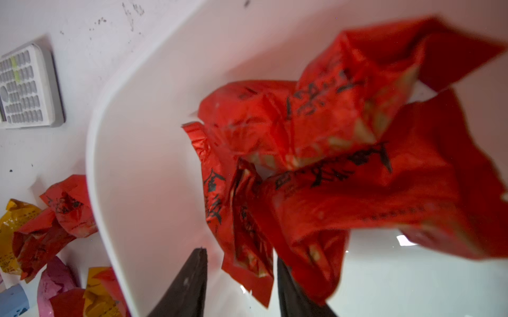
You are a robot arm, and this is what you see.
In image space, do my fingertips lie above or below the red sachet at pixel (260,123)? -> below
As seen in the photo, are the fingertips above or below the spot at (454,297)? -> above
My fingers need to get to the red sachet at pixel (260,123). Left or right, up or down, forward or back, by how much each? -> 0.004 m right / 0.068 m up / 0.005 m forward
